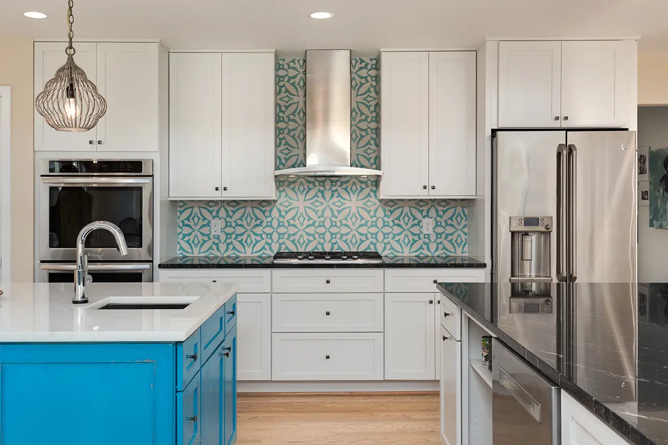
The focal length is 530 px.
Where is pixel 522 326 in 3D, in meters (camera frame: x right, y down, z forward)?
(0.59, 0.32, 1.66)

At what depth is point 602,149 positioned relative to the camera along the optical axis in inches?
139

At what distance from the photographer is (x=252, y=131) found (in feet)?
12.9

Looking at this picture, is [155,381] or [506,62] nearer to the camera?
[155,381]

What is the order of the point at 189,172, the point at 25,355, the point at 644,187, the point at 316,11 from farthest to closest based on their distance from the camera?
the point at 644,187 > the point at 189,172 > the point at 316,11 > the point at 25,355

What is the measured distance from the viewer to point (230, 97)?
12.9ft

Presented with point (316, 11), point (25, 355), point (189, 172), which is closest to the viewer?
point (25, 355)

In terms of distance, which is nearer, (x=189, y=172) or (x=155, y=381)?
(x=155, y=381)

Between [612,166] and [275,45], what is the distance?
2.48m

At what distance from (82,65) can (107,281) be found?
150 centimetres

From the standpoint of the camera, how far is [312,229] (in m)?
4.34

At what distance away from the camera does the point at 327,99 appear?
13.0 feet

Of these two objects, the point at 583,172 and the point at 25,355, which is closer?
the point at 25,355

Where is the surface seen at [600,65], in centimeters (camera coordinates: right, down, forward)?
(185, -109, 370)

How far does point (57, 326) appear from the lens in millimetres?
1745

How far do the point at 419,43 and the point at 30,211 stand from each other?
9.75 feet

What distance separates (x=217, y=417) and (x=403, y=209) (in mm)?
2474

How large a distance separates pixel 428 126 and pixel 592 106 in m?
1.13

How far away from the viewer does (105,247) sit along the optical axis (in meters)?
3.68

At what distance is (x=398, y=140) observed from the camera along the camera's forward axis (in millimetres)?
3943

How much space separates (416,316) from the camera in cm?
372

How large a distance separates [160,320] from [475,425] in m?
1.38

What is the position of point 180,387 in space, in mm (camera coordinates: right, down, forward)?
(-498, 535, 1724)
